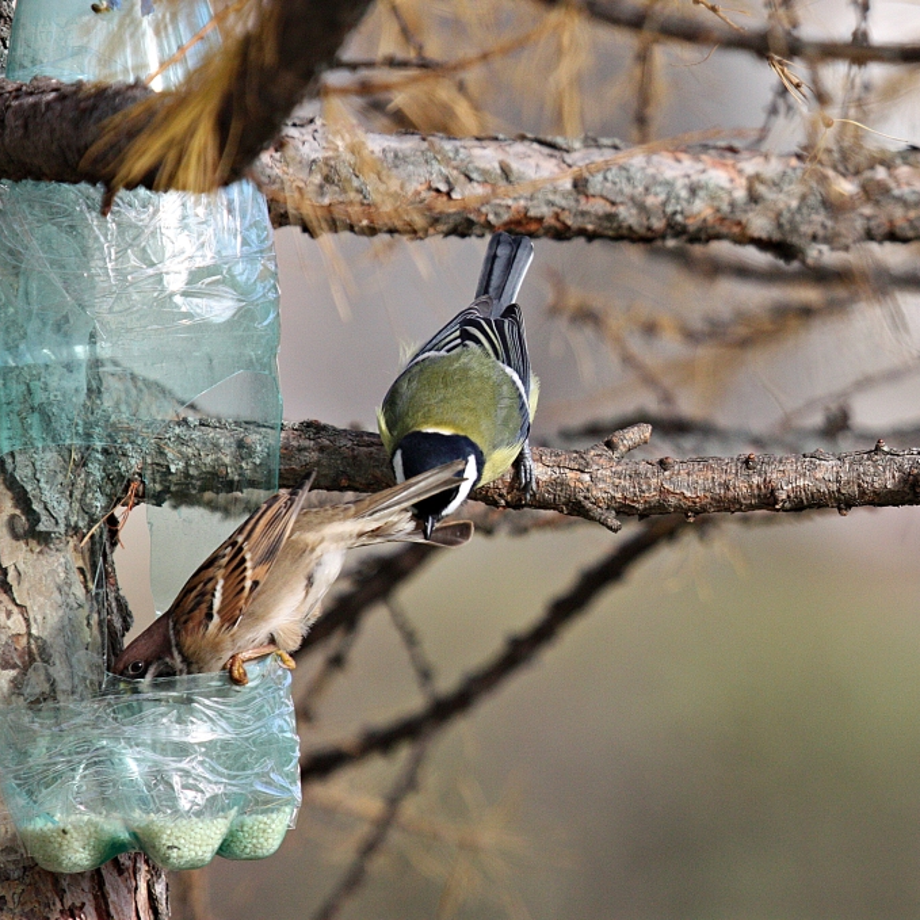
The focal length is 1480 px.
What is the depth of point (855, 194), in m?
0.606
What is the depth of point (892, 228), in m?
0.612
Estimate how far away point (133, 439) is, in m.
0.474
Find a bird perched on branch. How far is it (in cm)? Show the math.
Position in the image: (278, 576)
Edge pixels: (118, 674), (465, 466)
Size in the image = √((465 − 118)² + (674 − 466)²) = 405 px
Physical size ≈ 12.8 cm
Depth = focal length × physical size / size in the image = 1480 × 12.8 / 405 = 46.8 cm
